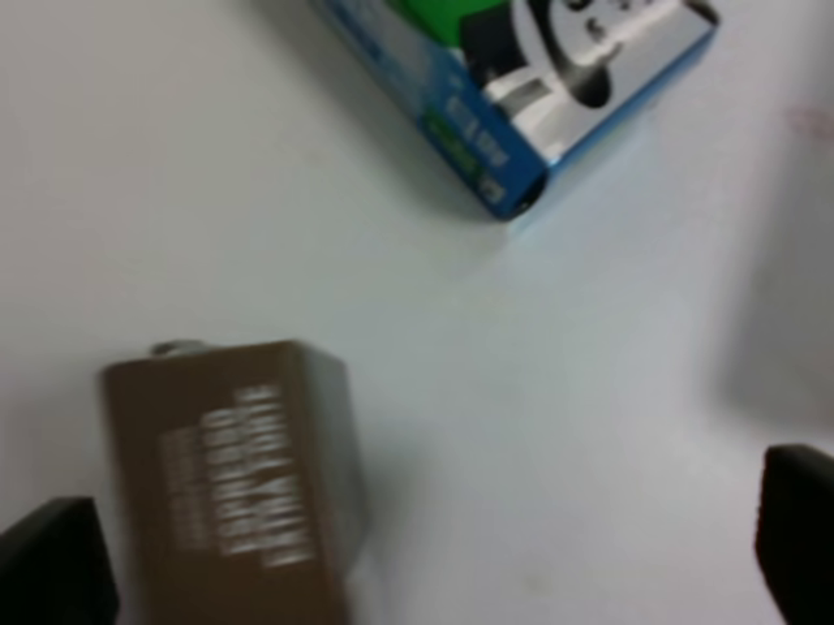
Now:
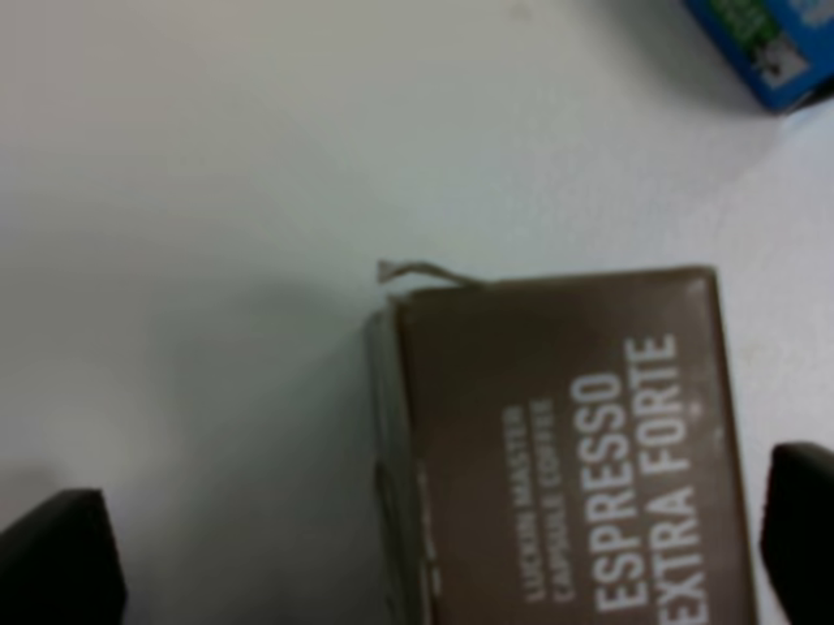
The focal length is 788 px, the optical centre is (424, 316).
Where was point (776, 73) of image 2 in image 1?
[491, 194]
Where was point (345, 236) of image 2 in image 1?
[190, 320]
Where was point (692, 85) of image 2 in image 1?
[442, 202]
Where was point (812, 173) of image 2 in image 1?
[531, 261]
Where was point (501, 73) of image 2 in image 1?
[303, 199]
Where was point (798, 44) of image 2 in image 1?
[496, 178]
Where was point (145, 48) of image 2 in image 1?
[38, 192]
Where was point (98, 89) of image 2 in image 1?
[4, 223]
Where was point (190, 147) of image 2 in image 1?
[72, 261]
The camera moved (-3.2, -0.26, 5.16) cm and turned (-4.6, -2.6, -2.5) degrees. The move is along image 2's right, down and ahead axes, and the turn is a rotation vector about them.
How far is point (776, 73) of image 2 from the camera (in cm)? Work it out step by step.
Same point in image 1: (491, 194)
Lens distortion: small
With the camera's turn undone = (491, 194) rotated by (4.6, 2.6, 2.5) degrees = (535, 131)
Shift in x = 535 - 776 = -241 px
Pixels from centre = 535 - 424 = 111 px
Depth = (focal length · move right - pixels from centre · move ahead) / shift = (788 · (-3.2) - 111 · 5.16) / (-241) = (-2521.6 - 572.76) / (-241) = -3094.36 / (-241) = 12.8 cm
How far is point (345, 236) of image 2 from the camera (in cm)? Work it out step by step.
Same point in image 1: (190, 320)
Lens distortion: small
With the camera's turn undone = (190, 320) rotated by (4.6, 2.6, 2.5) degrees = (229, 248)
Shift in x = 229 - 345 = -116 px
Pixels from centre = 229 - 424 = -195 px
Depth = (focal length · move right - pixels from centre · move ahead) / shift = (788 · (-3.2) - (-195) · 5.16) / (-116) = (-2521.6 - (-1006.2)) / (-116) = -1515.4 / (-116) = 13.1 cm
